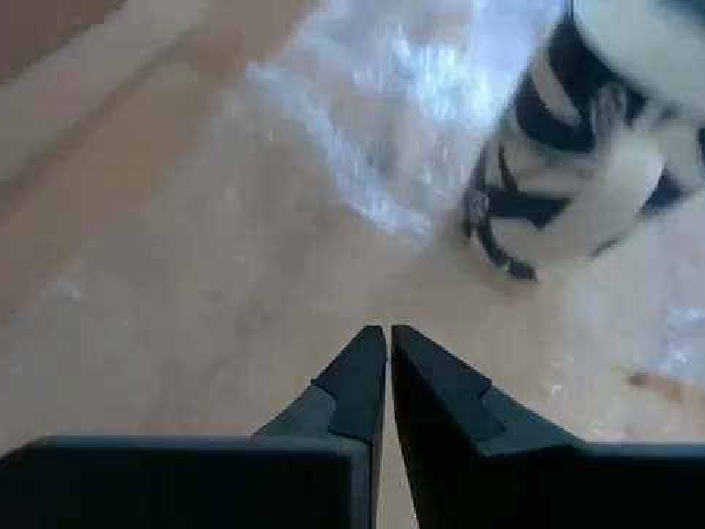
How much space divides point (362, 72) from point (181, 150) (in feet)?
0.447

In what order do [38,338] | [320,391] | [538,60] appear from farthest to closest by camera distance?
[538,60] > [38,338] > [320,391]

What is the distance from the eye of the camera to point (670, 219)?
0.312 m

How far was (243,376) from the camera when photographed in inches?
6.72

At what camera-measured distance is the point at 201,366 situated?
0.168 meters

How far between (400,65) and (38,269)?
0.250m

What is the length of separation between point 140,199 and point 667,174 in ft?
0.663

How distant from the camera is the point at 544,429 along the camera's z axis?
6.2cm

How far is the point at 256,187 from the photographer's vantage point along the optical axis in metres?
0.223

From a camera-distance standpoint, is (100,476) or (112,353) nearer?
(100,476)

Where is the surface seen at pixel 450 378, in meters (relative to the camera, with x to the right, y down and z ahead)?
(0.016, 0.019, 0.077)

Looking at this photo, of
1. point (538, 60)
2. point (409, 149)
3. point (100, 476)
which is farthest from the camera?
point (409, 149)

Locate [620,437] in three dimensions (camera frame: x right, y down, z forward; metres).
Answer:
(0.115, 0.074, 0.204)

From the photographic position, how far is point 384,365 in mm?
84

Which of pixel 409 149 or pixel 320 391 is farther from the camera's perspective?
pixel 409 149

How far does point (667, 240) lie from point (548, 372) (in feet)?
0.498

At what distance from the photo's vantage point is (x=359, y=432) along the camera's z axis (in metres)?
0.061

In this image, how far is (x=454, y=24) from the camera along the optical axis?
0.381m

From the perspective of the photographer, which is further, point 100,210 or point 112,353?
point 100,210

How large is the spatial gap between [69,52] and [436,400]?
0.261 m

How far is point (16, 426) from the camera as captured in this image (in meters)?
0.141

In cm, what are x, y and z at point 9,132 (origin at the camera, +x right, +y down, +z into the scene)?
(-14.7, -5.6, 20.0)
